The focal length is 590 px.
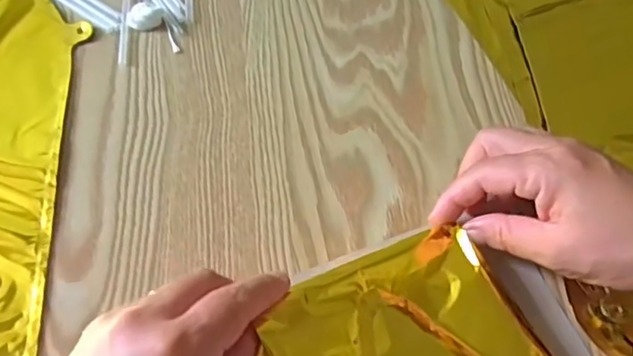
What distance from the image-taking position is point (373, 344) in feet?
0.990

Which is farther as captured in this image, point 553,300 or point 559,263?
point 553,300

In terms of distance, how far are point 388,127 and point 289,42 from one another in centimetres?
9.5

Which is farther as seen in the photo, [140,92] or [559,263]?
[140,92]

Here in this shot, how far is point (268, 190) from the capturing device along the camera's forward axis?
1.185 ft

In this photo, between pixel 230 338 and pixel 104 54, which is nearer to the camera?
pixel 230 338

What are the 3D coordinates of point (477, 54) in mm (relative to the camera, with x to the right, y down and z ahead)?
(113, -88, 423)

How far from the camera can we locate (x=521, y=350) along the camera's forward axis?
31.0 centimetres

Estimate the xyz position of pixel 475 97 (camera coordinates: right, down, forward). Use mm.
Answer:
(107, -55, 406)

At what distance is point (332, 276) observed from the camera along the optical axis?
31.1 centimetres

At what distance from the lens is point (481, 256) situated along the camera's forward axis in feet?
1.086

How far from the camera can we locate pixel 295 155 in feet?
1.225

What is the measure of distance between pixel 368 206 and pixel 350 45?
0.125 metres

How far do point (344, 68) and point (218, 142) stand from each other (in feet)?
0.337

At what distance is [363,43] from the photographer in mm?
420

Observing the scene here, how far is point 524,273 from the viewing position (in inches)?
13.57

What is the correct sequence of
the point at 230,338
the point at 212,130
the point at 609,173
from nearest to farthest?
the point at 230,338 < the point at 609,173 < the point at 212,130

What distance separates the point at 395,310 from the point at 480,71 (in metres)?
0.191

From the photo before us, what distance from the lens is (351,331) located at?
0.987 feet

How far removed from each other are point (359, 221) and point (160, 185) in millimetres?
122

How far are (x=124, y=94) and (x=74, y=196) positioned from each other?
0.079 m

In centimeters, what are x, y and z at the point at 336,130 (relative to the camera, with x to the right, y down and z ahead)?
(1.3, -3.1, 38.4)

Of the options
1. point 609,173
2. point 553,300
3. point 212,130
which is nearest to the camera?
point 609,173
